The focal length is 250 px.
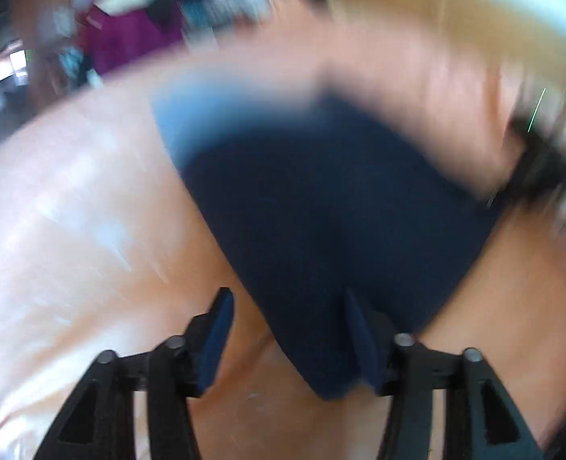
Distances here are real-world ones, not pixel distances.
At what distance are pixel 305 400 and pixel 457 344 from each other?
117 mm

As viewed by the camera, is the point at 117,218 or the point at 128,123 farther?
the point at 128,123

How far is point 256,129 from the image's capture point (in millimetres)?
269

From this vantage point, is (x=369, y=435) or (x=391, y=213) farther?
(x=391, y=213)

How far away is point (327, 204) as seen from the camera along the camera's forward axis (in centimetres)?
19.5

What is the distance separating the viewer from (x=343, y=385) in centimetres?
12.5

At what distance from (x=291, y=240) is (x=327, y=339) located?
7.4 cm

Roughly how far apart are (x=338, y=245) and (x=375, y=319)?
84 mm

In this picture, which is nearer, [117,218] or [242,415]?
[242,415]

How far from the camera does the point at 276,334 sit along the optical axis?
0.146 meters

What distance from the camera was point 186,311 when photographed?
6.16 inches

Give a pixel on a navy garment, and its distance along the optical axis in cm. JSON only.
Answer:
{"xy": [322, 219], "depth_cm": 18.6}

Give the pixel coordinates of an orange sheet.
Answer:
(68,219)

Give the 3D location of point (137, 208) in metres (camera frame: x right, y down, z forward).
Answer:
(-0.152, -0.024, 0.227)

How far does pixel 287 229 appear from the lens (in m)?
0.183

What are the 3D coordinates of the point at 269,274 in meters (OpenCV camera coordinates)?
(-0.009, 0.031, 0.168)

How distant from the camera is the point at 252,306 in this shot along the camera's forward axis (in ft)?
0.529

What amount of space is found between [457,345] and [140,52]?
5.002 feet

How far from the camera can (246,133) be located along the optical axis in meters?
0.265
